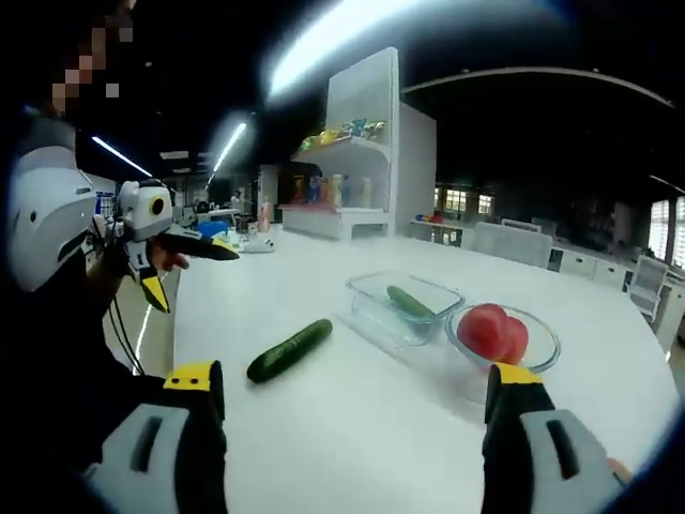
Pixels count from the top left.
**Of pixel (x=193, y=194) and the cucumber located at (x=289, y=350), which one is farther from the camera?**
Pixel (x=193, y=194) is more distant.

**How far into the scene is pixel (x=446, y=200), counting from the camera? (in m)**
Approximately 3.731 m.

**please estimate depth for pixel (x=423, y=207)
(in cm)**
The camera is 343.2 cm from pixel (x=423, y=207).

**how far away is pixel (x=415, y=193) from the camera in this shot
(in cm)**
Roughly 325.8 cm from the viewpoint.

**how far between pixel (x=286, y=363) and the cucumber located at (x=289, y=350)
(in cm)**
It's about 1.7 cm.

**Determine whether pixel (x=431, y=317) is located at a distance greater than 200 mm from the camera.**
Yes

